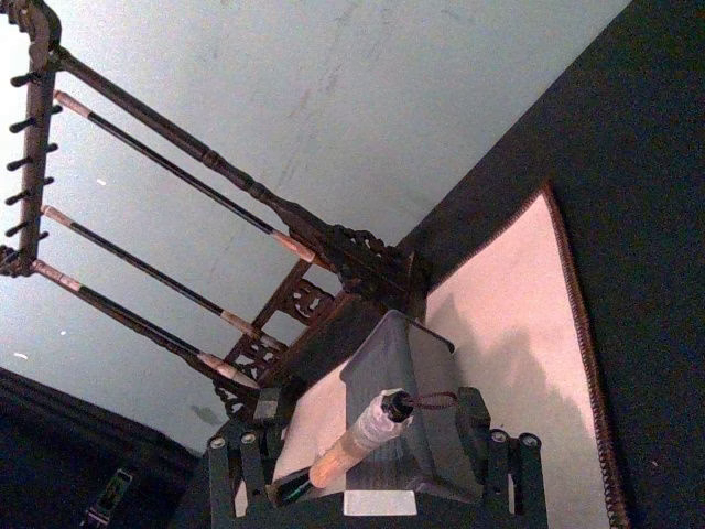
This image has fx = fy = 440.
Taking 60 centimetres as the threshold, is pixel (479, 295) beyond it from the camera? No.
